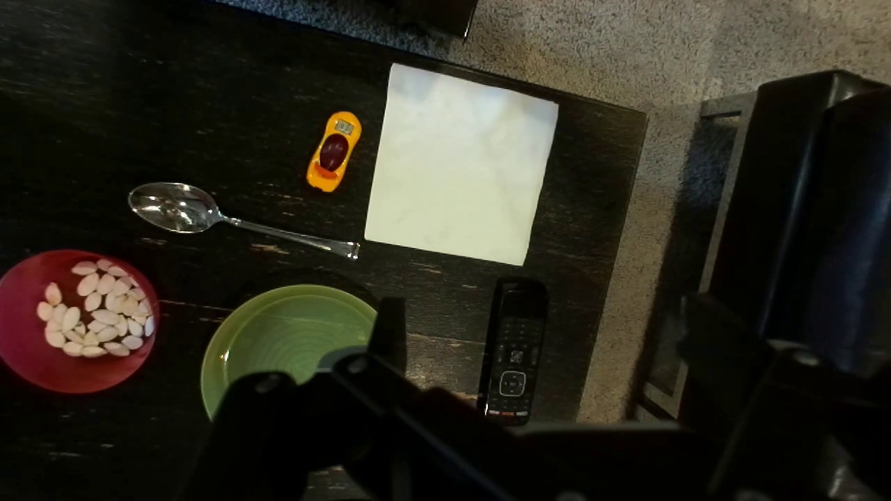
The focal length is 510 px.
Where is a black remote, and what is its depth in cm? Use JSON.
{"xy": [516, 348], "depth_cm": 53.2}
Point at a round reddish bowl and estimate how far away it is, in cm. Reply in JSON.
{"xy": [21, 321], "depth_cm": 43.9}
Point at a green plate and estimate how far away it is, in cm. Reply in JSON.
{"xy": [293, 327], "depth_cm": 49.6}
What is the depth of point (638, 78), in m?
0.928
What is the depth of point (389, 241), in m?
0.499
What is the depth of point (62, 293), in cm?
45.4
